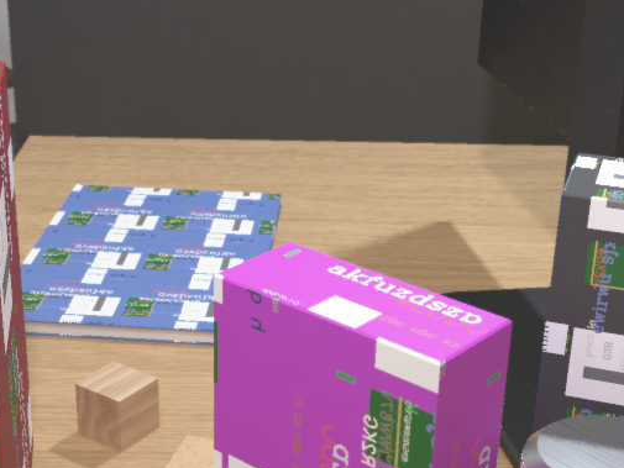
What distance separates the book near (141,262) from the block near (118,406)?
~21.6 centimeters
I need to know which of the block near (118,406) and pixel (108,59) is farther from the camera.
pixel (108,59)
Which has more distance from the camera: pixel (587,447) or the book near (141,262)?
the book near (141,262)
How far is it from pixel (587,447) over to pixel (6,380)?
~22.6 centimeters
